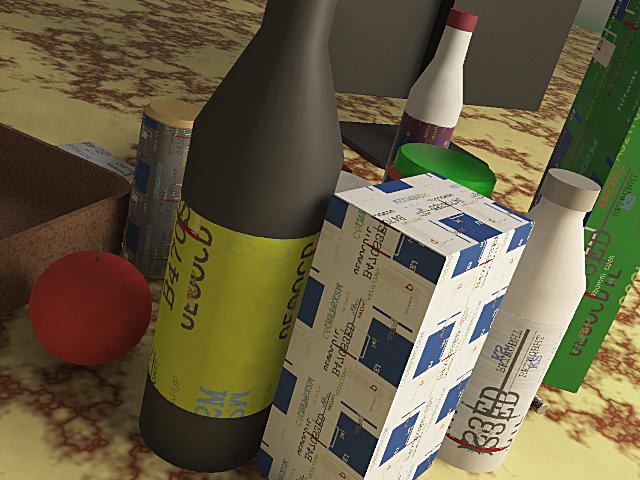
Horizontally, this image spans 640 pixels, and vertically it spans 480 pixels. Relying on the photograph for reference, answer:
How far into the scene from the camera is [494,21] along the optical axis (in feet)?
3.36

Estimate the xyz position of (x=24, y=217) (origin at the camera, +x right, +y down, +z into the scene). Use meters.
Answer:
(-0.247, -0.019, 0.588)

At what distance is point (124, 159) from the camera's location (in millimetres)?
759

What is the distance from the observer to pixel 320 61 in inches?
12.61

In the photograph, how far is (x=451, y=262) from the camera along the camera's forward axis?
306mm

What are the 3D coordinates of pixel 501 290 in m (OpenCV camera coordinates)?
(0.099, 0.027, 0.383)

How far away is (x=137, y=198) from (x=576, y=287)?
318 mm

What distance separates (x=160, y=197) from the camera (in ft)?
1.72

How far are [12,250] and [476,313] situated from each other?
0.29m

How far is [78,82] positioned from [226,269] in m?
0.71

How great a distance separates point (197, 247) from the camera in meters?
0.34

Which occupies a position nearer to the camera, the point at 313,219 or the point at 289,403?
the point at 313,219

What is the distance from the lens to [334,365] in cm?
35.2

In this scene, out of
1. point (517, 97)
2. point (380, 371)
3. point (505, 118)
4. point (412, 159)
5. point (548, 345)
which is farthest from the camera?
point (505, 118)

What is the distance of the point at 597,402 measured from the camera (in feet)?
1.85

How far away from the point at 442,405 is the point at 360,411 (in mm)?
73

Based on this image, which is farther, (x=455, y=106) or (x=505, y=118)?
(x=505, y=118)
